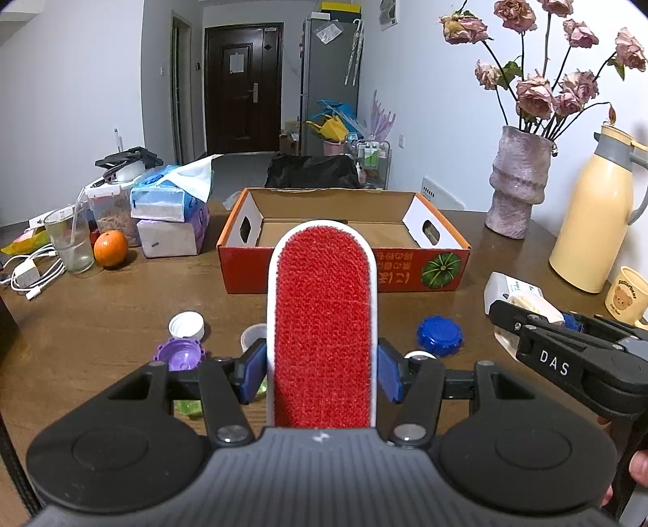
> Give me the difference in range between the table located at (122, 316) and the red lint brush located at (323, 324), the first being farther. Report lengths in mm. A rough figure will do. Leave out the unit.
200
> If I'm looking through this camera, how far away is the point at (516, 56), in mm? A rough figure will do. Leave out the unit.
675
> Compare the point at (519, 256) with the bottle caps located at (440, 335): which one is closer to the camera?
bottle caps located at (440, 335)
> What distance is the open cardboard box located at (418, 270) from the camera at, in mm? A rough figure will do. Leave out the unit.
382
